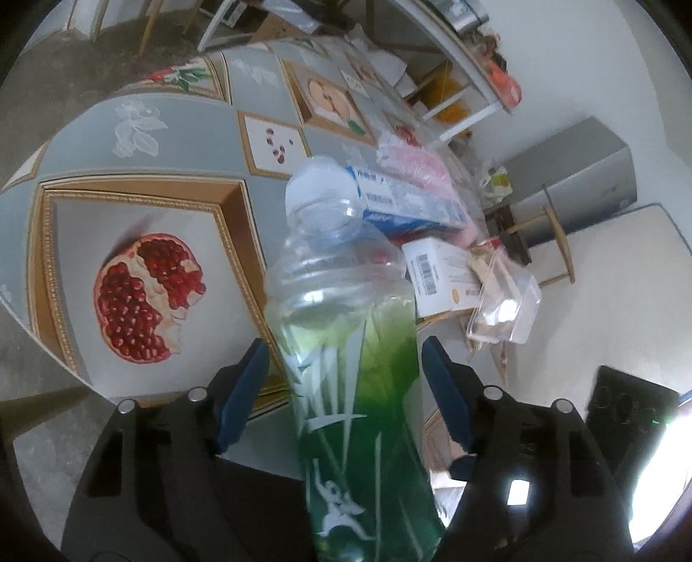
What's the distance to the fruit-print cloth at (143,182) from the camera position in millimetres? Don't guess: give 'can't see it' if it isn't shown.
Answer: 103 mm
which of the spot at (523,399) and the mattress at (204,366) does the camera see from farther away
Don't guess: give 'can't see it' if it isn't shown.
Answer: can't see it
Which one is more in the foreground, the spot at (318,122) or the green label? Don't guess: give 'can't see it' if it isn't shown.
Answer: the green label
